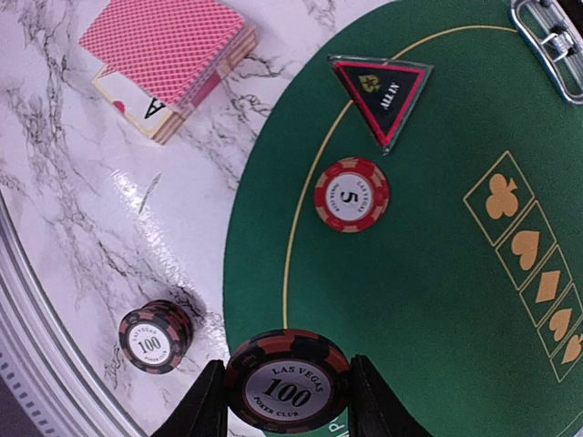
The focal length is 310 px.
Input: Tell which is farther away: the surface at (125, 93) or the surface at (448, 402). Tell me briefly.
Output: Probably the surface at (448, 402).
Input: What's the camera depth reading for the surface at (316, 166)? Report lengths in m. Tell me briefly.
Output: Maybe 0.181 m.
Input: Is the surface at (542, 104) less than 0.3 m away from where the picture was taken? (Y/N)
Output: Y
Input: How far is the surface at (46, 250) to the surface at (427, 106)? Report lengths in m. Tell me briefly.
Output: 0.285 m or so.
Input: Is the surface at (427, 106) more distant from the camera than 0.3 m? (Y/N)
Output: N
